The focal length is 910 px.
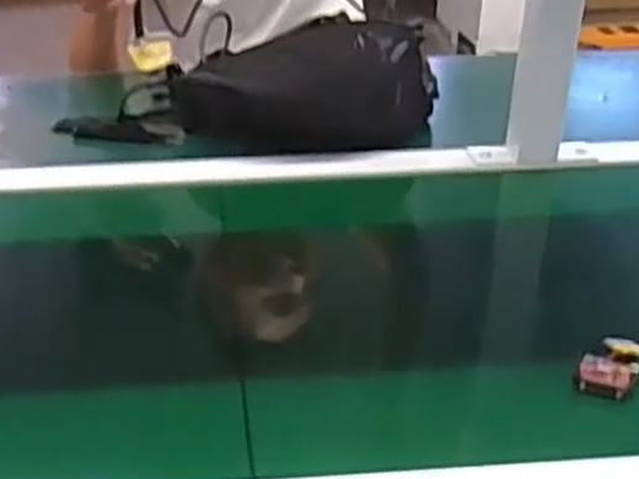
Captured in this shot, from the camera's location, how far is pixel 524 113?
33.68 inches

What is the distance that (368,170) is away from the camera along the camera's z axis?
877 millimetres

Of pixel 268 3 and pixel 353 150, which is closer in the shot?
pixel 353 150

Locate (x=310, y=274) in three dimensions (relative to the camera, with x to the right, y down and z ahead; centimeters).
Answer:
(-1.4, 5.1, 131.7)

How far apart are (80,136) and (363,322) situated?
45.0 centimetres

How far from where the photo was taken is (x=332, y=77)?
89.2 cm

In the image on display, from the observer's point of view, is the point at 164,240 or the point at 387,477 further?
the point at 164,240

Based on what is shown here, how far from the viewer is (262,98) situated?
89.3 cm

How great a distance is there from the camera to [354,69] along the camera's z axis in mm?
890

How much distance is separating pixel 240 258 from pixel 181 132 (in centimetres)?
44.7

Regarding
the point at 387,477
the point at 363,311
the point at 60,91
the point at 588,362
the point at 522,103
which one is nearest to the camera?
the point at 387,477

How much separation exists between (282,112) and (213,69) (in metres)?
0.09

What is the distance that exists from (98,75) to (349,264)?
389 millimetres

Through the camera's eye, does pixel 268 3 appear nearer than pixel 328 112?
No

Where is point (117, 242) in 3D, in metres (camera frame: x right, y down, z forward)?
(-0.233, 0.003, 1.039)

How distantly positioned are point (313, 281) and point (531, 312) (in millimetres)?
430

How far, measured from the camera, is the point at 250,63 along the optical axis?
931mm

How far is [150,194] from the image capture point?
1.01 meters

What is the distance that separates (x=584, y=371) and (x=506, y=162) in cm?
32.4

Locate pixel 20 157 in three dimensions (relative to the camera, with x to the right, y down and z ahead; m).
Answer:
(-0.294, -0.081, 0.887)

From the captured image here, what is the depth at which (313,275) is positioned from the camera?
1311mm

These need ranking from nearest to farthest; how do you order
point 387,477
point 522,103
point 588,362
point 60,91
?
point 387,477, point 588,362, point 522,103, point 60,91

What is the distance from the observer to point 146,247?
1050mm
